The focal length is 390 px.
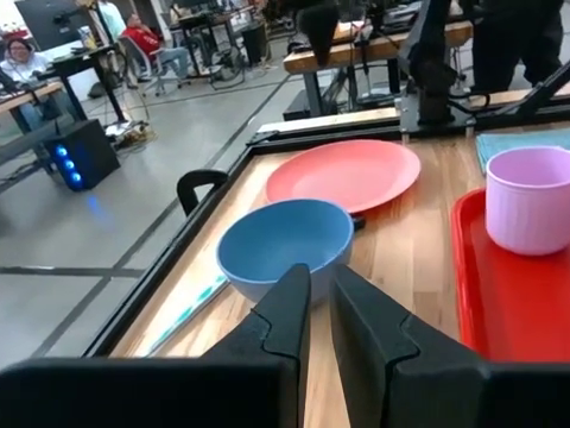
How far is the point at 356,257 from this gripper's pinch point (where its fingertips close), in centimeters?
37.0

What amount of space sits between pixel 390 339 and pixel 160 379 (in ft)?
0.139

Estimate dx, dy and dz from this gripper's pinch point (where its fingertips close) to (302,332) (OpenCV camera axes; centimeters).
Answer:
(-0.8, 0.2, -3.9)

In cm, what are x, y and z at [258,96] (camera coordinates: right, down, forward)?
(-32.7, -143.9, 474.2)

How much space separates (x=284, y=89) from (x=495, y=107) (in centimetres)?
428.9

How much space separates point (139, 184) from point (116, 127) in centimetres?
158.6

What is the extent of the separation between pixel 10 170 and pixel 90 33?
5.115 feet

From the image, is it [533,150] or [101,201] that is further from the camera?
[101,201]

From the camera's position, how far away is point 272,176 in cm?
67.9

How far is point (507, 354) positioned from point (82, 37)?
14.846ft

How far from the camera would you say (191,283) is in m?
0.500

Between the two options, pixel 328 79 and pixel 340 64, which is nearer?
pixel 340 64

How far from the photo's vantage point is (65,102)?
3672 millimetres

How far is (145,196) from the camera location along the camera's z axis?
9.818 feet

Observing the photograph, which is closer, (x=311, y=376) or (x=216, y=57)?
(x=311, y=376)

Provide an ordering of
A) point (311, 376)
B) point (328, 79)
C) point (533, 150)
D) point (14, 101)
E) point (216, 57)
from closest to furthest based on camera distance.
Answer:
point (311, 376)
point (533, 150)
point (328, 79)
point (14, 101)
point (216, 57)

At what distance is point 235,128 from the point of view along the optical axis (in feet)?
12.686

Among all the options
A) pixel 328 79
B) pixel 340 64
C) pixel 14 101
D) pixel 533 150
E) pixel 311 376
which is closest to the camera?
pixel 311 376

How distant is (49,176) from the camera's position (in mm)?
3970

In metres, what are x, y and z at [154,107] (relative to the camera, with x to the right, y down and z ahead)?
(-1.775, -1.452, 5.263)

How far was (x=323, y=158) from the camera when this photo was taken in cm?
72.0

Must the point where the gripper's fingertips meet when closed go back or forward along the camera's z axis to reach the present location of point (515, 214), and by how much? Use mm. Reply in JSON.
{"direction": "forward", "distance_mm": 267}

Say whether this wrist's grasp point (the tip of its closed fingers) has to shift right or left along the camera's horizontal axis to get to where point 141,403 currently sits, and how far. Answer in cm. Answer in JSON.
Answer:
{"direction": "left", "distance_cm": 2.4}

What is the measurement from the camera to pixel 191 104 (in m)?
5.178

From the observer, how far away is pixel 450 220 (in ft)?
1.595

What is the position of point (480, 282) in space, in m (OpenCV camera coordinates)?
(0.198, 0.069, 0.384)

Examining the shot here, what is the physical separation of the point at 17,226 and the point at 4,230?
4.12 inches
